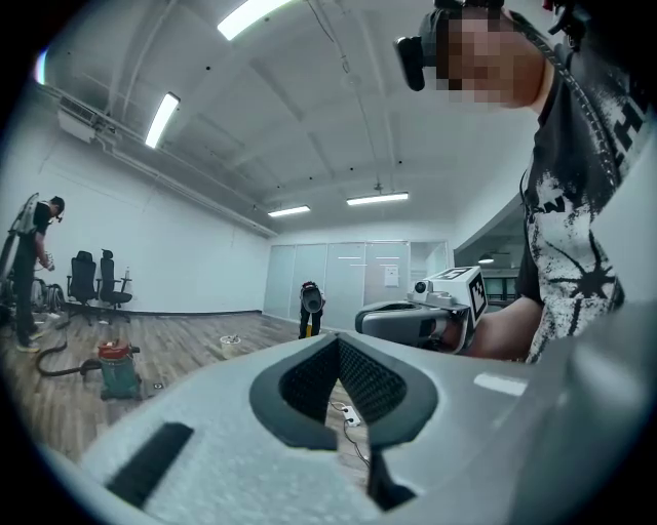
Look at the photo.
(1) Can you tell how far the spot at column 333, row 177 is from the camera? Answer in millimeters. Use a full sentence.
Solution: From where the picture was taken, the spot at column 333, row 177 is about 3531 millimeters away.
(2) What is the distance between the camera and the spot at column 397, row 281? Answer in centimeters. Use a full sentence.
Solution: The z-distance from the camera to the spot at column 397, row 281 is 356.2 centimeters.
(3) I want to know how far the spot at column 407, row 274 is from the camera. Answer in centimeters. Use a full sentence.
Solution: From where the picture was taken, the spot at column 407, row 274 is about 351.8 centimeters away.
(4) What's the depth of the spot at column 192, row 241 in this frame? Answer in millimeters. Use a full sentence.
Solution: The range from the camera to the spot at column 192, row 241 is 3038 millimeters.
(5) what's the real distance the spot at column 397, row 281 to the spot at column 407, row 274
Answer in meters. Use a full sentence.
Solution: The 3D distance between the spot at column 397, row 281 and the spot at column 407, row 274 comes to 0.286 meters.
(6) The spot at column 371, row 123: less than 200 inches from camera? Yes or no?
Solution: yes
